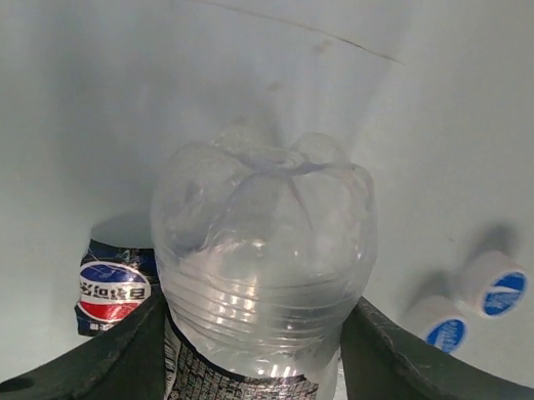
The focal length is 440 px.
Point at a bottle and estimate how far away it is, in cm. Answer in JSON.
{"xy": [264, 209], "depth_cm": 11.5}
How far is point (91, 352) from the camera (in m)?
0.092
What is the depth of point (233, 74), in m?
0.134
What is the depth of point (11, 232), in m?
0.135
